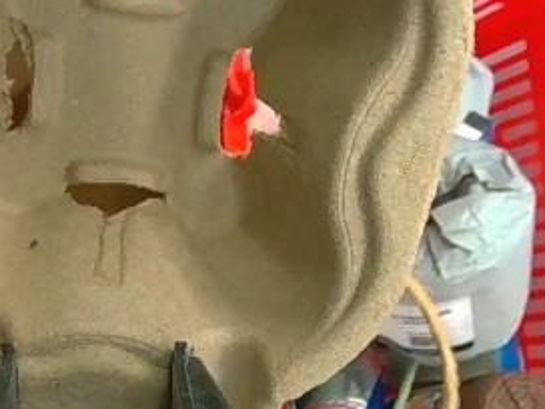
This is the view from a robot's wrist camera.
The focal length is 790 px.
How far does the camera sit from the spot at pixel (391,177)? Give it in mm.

approximately 134mm

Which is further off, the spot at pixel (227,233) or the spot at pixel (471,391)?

the spot at pixel (471,391)

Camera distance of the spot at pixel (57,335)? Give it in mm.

approximately 137mm

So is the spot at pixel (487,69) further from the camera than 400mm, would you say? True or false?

true

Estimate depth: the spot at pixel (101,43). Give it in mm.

approximately 155mm

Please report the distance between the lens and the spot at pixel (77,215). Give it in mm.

approximately 160mm

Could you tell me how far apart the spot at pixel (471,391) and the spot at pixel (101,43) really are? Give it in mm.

approximately 406mm

